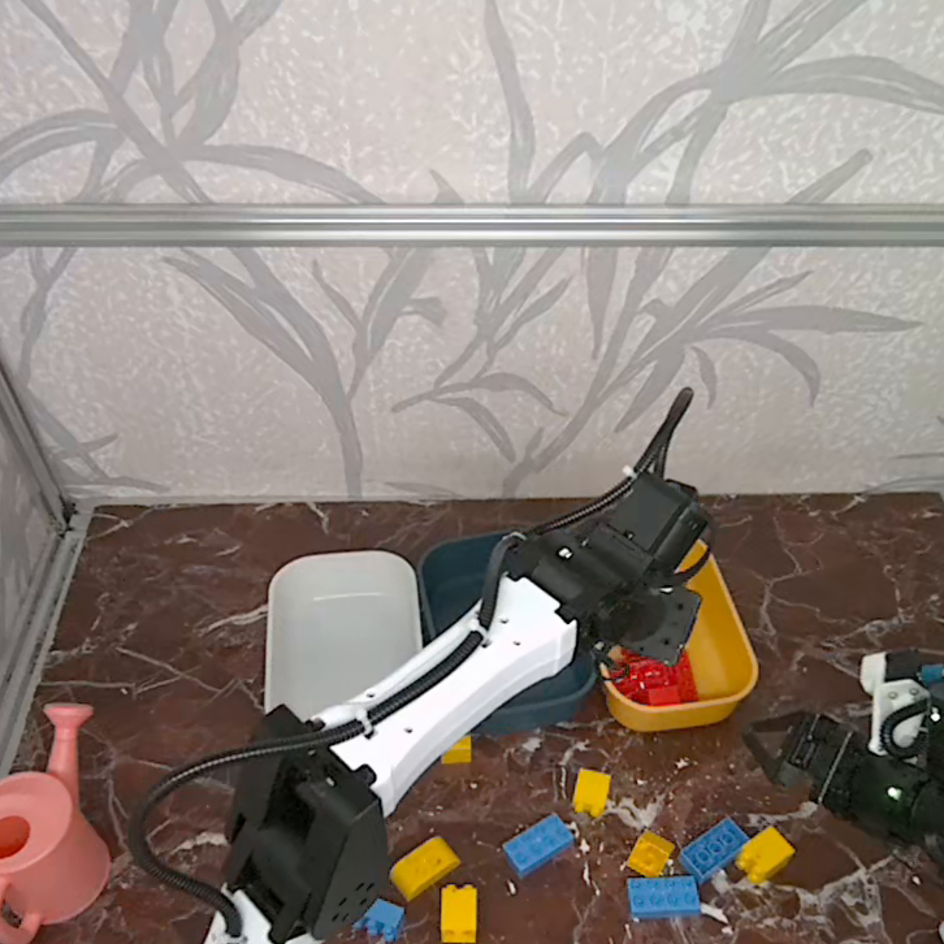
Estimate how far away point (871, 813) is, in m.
0.723
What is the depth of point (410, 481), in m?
1.252
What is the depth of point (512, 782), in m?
0.982
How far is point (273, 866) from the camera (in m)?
0.577
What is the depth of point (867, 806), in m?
0.725
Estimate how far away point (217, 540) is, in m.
1.200
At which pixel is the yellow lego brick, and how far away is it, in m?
(458, 908), 0.869 m
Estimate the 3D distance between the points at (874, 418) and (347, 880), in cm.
93.1
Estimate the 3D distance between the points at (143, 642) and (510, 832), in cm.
47.9
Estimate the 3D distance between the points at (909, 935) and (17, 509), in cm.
110.3
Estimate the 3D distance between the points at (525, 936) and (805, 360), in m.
0.719
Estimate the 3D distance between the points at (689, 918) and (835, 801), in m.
0.227
